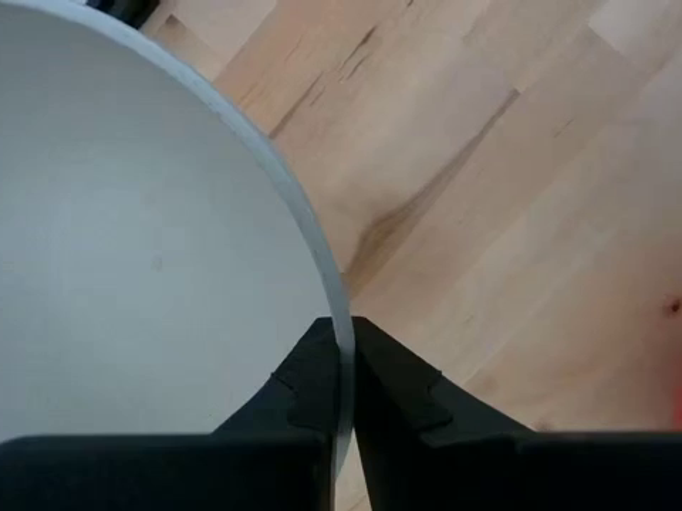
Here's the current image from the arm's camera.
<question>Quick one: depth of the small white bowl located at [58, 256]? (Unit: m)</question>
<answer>That's 0.128 metres.</answer>
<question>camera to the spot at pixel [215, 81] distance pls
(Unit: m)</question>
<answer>Maybe 0.256 metres.</answer>
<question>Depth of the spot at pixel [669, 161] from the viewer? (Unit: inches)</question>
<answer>Roughly 9.9 inches.</answer>
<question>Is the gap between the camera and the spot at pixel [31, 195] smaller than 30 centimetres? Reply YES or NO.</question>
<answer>YES</answer>
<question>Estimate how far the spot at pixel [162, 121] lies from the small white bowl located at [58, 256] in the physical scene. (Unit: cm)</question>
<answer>It's about 5.7 centimetres.</answer>
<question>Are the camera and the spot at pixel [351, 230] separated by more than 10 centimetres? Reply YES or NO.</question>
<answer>YES</answer>
